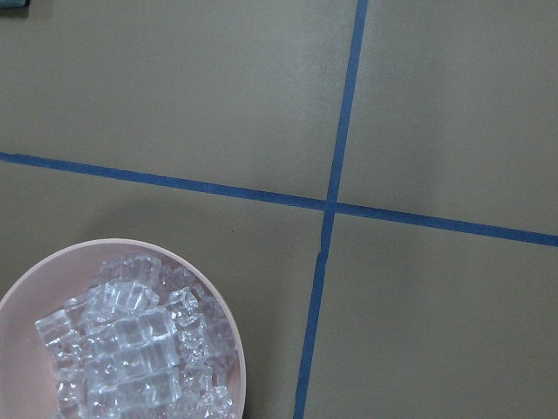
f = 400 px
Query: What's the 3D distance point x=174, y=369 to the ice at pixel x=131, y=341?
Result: Straight line: 42 millimeters.
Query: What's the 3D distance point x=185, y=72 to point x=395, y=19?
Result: Straight line: 219 millimeters.
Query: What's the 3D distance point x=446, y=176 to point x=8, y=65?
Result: Straight line: 469 millimeters.
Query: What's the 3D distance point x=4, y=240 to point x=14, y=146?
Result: Straight line: 98 millimeters.
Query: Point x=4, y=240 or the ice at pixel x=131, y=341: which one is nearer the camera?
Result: Closer: the ice at pixel x=131, y=341
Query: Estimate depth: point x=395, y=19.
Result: Its depth is about 403 millimeters.
